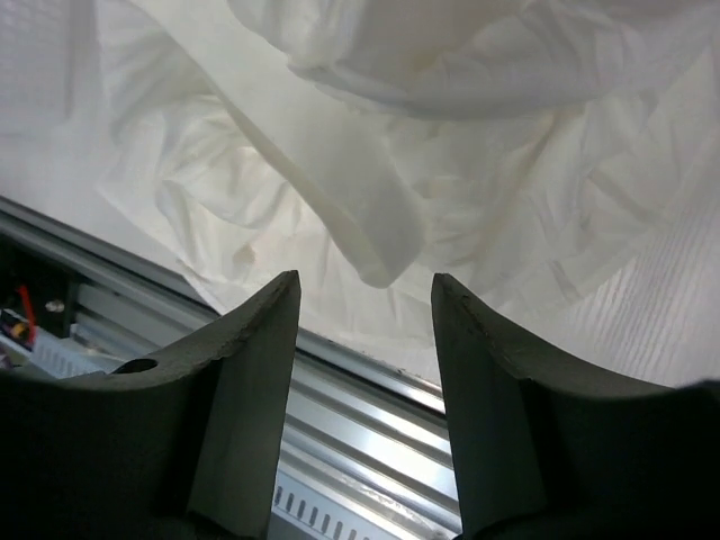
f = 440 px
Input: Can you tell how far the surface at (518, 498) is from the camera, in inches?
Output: 2.8 in
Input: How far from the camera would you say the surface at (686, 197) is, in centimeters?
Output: 23.2 cm
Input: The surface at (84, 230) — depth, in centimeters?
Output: 42.3 cm
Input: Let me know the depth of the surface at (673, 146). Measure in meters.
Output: 0.233 m
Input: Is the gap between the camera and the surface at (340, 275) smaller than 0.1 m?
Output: No
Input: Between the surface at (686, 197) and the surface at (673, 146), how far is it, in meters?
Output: 0.028 m
